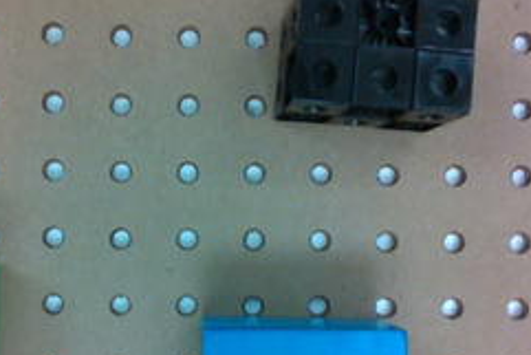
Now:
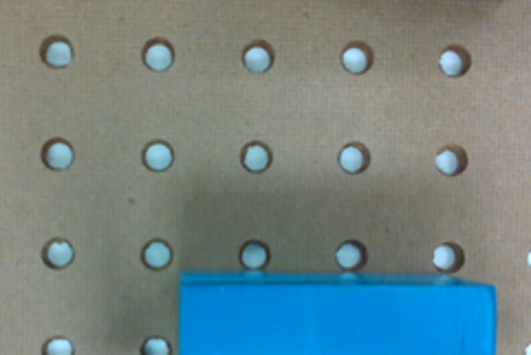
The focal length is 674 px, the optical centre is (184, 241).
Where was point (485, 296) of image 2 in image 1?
[400, 337]
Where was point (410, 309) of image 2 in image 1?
[351, 345]
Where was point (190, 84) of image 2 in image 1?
[209, 192]
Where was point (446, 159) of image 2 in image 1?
[383, 241]
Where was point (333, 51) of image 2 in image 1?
[305, 170]
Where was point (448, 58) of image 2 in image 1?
[384, 172]
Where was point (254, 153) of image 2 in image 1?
[252, 237]
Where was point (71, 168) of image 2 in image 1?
[129, 248]
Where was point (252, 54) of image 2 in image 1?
[251, 170]
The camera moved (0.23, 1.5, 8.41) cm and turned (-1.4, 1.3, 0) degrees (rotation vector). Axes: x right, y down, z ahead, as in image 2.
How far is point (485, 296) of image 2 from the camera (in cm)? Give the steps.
Match in image 1: (400, 337)
Lens distortion: small
With the camera's turn undone = (400, 337) rotated by (1.4, -1.3, 0) degrees = (383, 320)
Parallax in x = 383 - 485 = -102 px
Pixels from centre = 383 - 184 = 199 px
Depth = (focal length * move right - pixels from centre * move ahead) / parallax = (674 * 0.23 - 199 * 8.41) / (-102) = (155.02 - 1673.59) / (-102) = -1518.57 / (-102) = 14.9 cm
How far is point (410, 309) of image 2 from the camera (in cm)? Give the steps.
Match in image 1: (351, 345)
Lens distortion: small
With the camera's turn undone = (351, 345) rotated by (1.4, -1.3, 0) degrees = (334, 328)
Parallax in x = 334 - 410 = -76 px
Pixels from centre = 334 - 184 = 150 px
Depth = (focal length * move right - pixels from centre * move ahead) / parallax = (674 * 0.23 - 150 * 8.41) / (-76) = (155.02 - 1261.5) / (-76) = -1106.48 / (-76) = 14.6 cm
